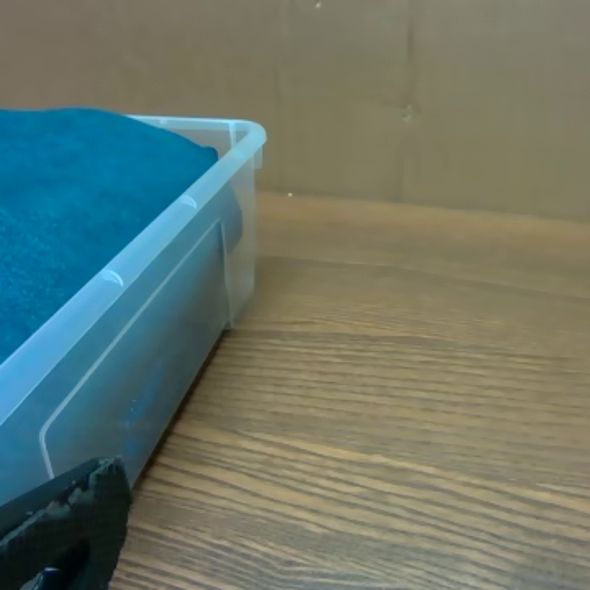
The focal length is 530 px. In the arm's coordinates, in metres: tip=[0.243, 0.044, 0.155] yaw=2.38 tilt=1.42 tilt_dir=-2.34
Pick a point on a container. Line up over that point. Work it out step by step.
Container: pixel (117, 312)
Spot straight below the gripper: below the image
Gap right in the image ~ -0.108 m
Gap up in the image ~ 0.122 m
Image right, in the arm's axes = (cos(yaw), sin(yaw)) = (cos(2.38), sin(2.38)) = (-0.724, 0.690)
Image up, in the arm's axes = (-sin(yaw), cos(yaw)) = (-0.690, -0.724)
Move = gap right * image right + gap up * image up = -0.108 * (-0.724, 0.690) + 0.122 * (-0.690, -0.724) = (-0.006, -0.163) m
Goal = tip + move = (0.243, 0.044) + (-0.006, -0.163) = (0.237, -0.119) m
Distance to move = sqrt((-0.006)**2 + (-0.163)**2) = 0.163 m
Lined up before the move (within 0.02 m)? 0.163 >= 0.02, so no
